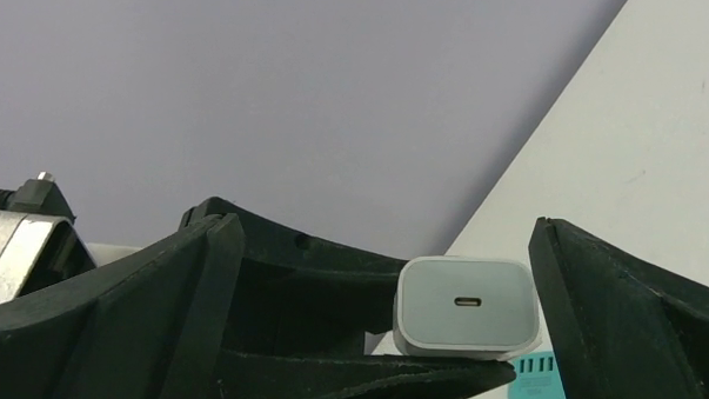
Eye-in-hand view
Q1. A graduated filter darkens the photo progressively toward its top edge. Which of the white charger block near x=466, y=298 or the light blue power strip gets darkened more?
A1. the white charger block

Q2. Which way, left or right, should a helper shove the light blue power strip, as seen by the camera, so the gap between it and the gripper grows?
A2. right

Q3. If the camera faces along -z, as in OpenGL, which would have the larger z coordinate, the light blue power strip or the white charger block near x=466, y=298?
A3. the white charger block

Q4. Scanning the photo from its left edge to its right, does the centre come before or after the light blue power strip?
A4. before

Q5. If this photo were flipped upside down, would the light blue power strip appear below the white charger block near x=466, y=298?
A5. no

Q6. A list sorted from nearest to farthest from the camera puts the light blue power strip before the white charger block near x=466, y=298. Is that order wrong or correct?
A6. wrong

